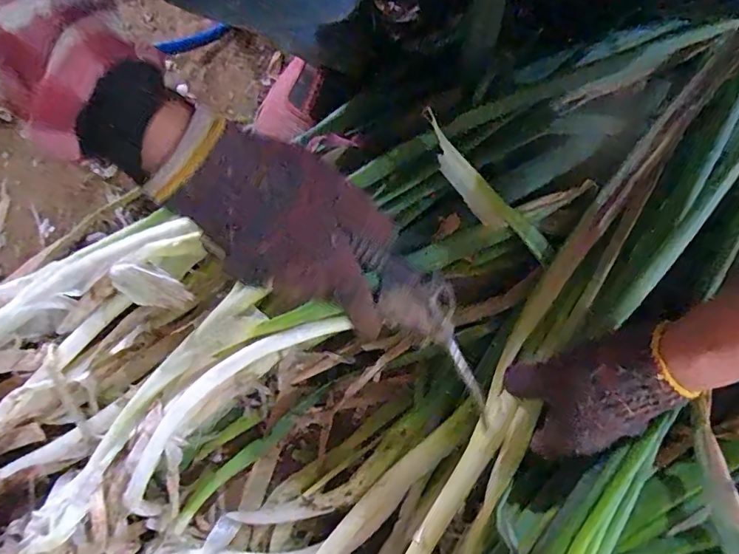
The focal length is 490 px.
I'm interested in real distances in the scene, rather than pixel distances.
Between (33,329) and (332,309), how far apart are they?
0.347 metres

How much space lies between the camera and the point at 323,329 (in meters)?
0.426

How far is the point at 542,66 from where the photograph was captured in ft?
1.187

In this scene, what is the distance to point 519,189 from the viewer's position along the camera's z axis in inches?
16.13

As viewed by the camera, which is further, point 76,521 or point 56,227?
point 56,227

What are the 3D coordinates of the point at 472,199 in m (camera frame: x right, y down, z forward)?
(0.082, -0.061, 0.385)

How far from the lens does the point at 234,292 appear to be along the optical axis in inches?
17.51

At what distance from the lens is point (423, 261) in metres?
0.409

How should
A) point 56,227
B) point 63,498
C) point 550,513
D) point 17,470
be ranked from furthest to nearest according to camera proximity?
point 56,227 > point 17,470 > point 63,498 > point 550,513

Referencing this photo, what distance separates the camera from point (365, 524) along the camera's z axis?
451mm

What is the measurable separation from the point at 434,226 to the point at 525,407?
0.536 ft

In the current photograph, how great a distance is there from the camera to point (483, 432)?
400mm

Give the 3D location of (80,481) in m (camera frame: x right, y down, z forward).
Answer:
(-0.268, 0.190, 0.460)

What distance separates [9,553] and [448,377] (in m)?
0.462

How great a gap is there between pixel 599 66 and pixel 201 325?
39.1 cm

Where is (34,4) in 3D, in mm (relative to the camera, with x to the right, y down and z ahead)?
(-170, -138, 251)

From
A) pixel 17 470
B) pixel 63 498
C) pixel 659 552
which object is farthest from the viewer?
pixel 17 470

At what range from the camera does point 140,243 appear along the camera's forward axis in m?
0.470

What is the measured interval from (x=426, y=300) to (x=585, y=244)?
157 mm

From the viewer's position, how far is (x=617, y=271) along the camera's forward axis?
0.382m

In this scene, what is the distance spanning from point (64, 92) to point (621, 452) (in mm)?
398

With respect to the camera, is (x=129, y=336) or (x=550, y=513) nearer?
(x=550, y=513)

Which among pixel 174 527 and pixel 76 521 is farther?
pixel 174 527
